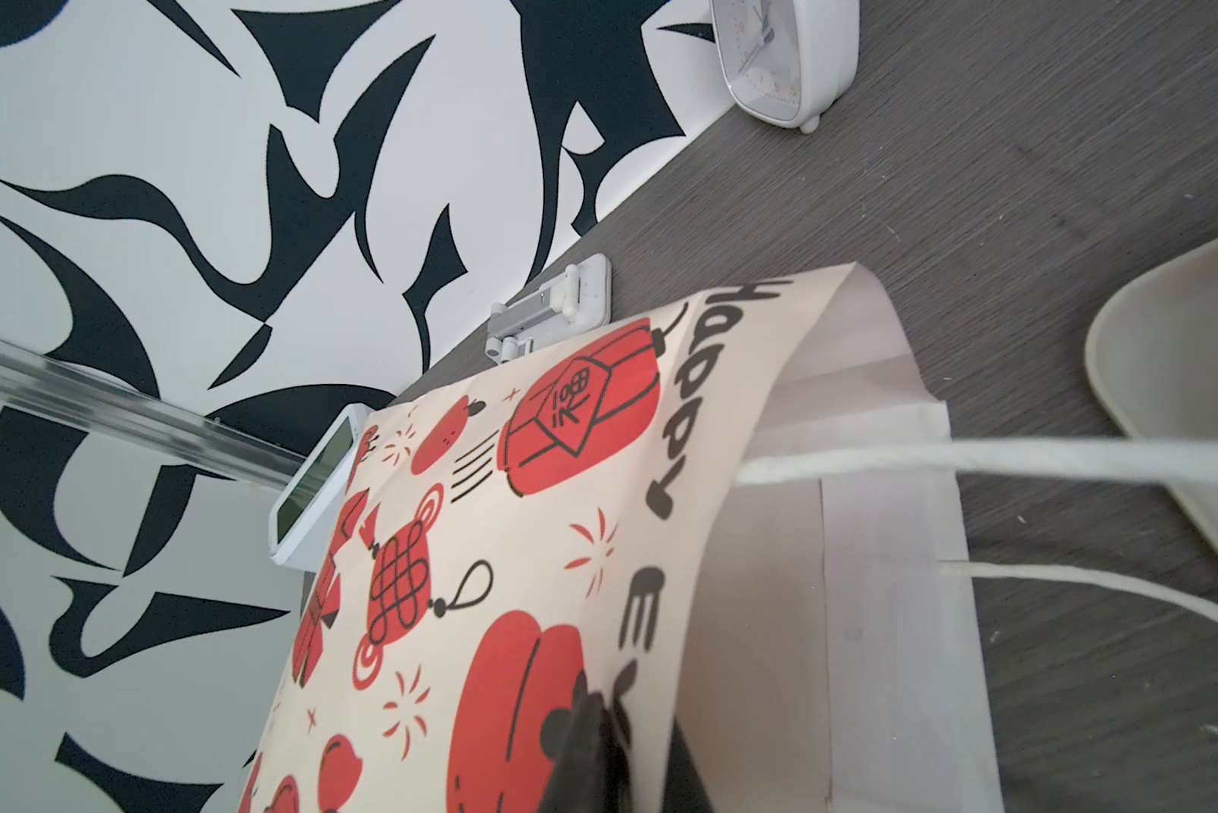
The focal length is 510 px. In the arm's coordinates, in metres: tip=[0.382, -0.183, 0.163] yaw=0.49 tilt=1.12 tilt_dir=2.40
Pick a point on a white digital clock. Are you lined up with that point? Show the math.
White digital clock: at (784, 42)
Going straight down, the gripper lands at: (825, 747)
Gap right in the picture ≈ 0.064 m, ignoring height (the point only appears left of the landing spot because of the viewpoint)
Gap up in the picture ≈ 0.326 m
Picture right, in the arm's axes = (cos(yaw), sin(yaw)) = (cos(0.49), sin(0.49)) = (0.882, 0.471)
Picture up, in the arm's axes = (-sin(yaw), cos(yaw)) = (-0.471, 0.882)
Move = gap right × picture right + gap up × picture up = 0.064 × (0.882, 0.471) + 0.326 × (-0.471, 0.882) = (-0.097, 0.318) m
Goal = tip + move = (0.382, -0.183) + (-0.097, 0.318) = (0.285, 0.135) m
Distance to move = √((-0.097)² + 0.318²) = 0.332 m
Lined up (within 0.02 m)? 0.332 ≥ 0.02, so no
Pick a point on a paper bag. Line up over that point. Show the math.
Paper bag: at (537, 490)
Going straight down, the gripper lands at: (825, 747)
Gap right in the picture ≈ -0.032 m
Gap up in the picture ≈ 0.058 m
Picture right, in the arm's axes = (cos(yaw), sin(yaw)) = (cos(0.49), sin(0.49)) = (0.882, 0.471)
Picture up, in the arm's axes = (-sin(yaw), cos(yaw)) = (-0.471, 0.882)
Move = gap right × picture right + gap up × picture up = -0.032 × (0.882, 0.471) + 0.058 × (-0.471, 0.882) = (-0.056, 0.036) m
Goal = tip + move = (0.382, -0.183) + (-0.056, 0.036) = (0.326, -0.147) m
Distance to move = √((-0.056)² + 0.036²) = 0.067 m
Lined up before the move (within 0.02 m)? 0.067 ≥ 0.02, so no
